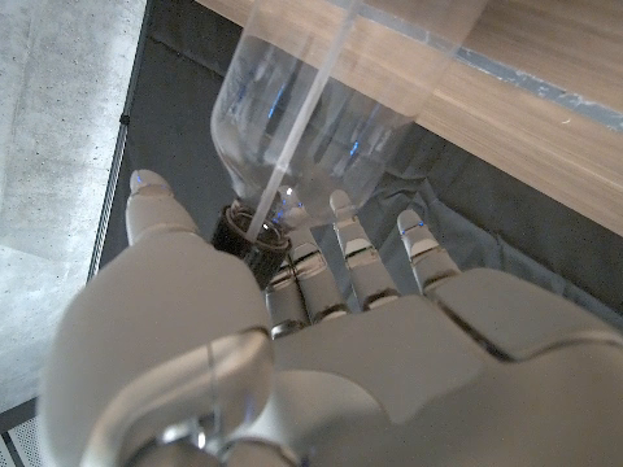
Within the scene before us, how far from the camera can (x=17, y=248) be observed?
0.823 m

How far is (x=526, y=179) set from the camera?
1.257 feet

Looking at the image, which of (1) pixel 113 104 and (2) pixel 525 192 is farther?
(1) pixel 113 104

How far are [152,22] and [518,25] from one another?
0.894 m

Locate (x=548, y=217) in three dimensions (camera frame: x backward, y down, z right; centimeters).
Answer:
(-39.8, -1.9, 30.7)

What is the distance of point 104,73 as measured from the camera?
766 mm

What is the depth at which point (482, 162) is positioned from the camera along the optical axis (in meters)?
0.422

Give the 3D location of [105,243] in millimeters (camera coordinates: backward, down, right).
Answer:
(-921, 30, -688)

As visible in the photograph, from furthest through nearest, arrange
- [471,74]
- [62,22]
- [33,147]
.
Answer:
[33,147] > [62,22] > [471,74]

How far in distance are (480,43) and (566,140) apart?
10.6 centimetres

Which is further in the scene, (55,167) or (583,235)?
(55,167)

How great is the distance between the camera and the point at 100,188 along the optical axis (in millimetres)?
920

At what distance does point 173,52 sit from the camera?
28.14 inches

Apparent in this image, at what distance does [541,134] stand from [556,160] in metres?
0.051

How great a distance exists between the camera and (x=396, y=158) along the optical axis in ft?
1.545

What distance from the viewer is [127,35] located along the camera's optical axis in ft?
2.497

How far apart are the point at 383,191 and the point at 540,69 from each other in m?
0.319

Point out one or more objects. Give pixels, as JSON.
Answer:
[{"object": "black collar", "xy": [242, 243]}, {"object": "bottle", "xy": [314, 117]}]
